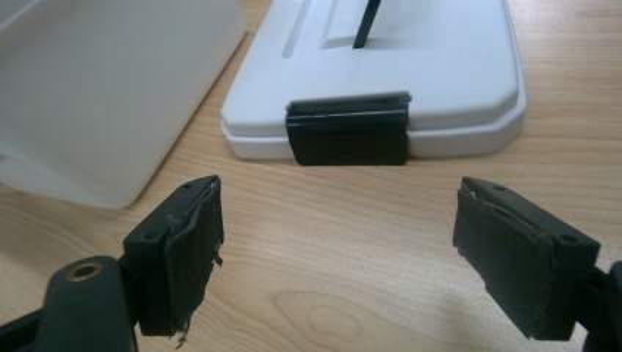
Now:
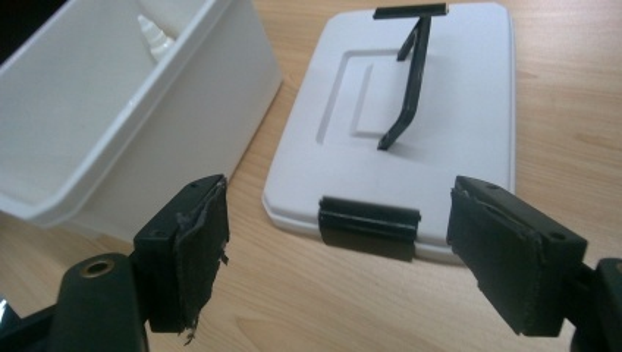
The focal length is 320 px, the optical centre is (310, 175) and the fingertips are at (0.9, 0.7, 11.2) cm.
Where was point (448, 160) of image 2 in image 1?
[435, 43]
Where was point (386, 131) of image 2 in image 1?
[358, 28]
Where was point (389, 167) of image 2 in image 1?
[367, 62]
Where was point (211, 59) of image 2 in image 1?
out of view
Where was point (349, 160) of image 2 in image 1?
[321, 65]
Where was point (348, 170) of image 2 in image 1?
[319, 74]
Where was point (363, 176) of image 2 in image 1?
[337, 76]
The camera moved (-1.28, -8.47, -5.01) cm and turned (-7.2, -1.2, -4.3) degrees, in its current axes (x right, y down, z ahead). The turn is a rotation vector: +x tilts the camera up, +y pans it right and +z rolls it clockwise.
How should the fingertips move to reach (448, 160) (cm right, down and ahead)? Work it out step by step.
Match in image 1: (435, 43)
Lens distortion: small
Without the rotation = (435, 43) rotated by (7.2, 1.2, 4.3) degrees = (463, 3)
Disparity in y = 3 - 160 = -157 px
Pixels from centre = 3 - 175 = -172 px
Depth = (focal length · move down - pixels from centre · move ahead) / disparity = (320 · (-8.47) - (-172) · (-5.01)) / (-157) = (-2710.4 - 861.72) / (-157) = -3572.12 / (-157) = 22.8 cm
Right of the camera = (x - centre x) · depth / focal length = (448 - 310) · 22.8 / 320 = 9.8 cm
Down from the camera = (y - centre y) · depth / focal length = (160 - 175) · 22.8 / 320 = -1.1 cm
Offset = (right, down, depth) - fingertips = (9.8, -1.1, 22.8) - (0.9, 0.7, 11.2) = (8.9, -1.8, 11.6) cm
Between the fingers? no
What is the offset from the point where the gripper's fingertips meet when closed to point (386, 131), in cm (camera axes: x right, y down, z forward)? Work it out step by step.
Match in image 1: (358, 28)
Lens distortion: small
Without the rotation = (358, 28) rotated by (7.2, 1.2, 4.3) degrees = (382, -20)
Disparity in y = -20 - 131 = -151 px
Pixels from centre = -20 - 175 = -195 px
Depth = (focal length · move down - pixels from centre · move ahead) / disparity = (320 · (-8.47) - (-195) · (-5.01)) / (-151) = (-2710.4 - 976.95) / (-151) = -3687.35 / (-151) = 24.4 cm
Right of the camera = (x - centre x) · depth / focal length = (386 - 310) · 24.4 / 320 = 5.8 cm
Down from the camera = (y - centre y) · depth / focal length = (131 - 175) · 24.4 / 320 = -3.4 cm
Offset = (right, down, depth) - fingertips = (5.8, -3.4, 24.4) - (0.9, 0.7, 11.2) = (4.9, -4.1, 13.2) cm
Between the fingers? no
